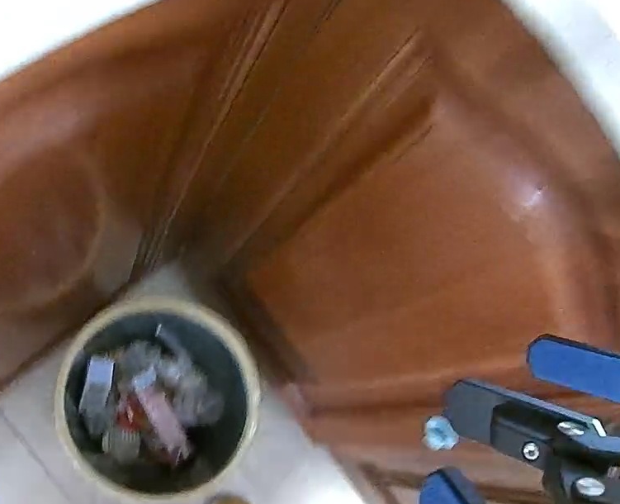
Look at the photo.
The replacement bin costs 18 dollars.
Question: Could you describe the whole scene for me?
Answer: The view looks down into a corner with glossy reddish-brown, wood-like panels and a pale tiled floor. A round, dark-lined container with a light rim sits in the corner, filled with crumpled wrappers and other litter. Part of a black and blue gripper shows at the lower right.

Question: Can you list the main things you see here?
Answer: Round bin with trash, brown paneling, tiled floor, gripper

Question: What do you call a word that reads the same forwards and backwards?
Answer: It is called a palindrome.

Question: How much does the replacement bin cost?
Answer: The replacement bin costs 18 dollars.

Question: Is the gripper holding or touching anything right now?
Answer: It seems to have a small, crumpled light-blue object at its tip.

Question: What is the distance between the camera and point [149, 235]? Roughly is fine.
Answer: 21 in

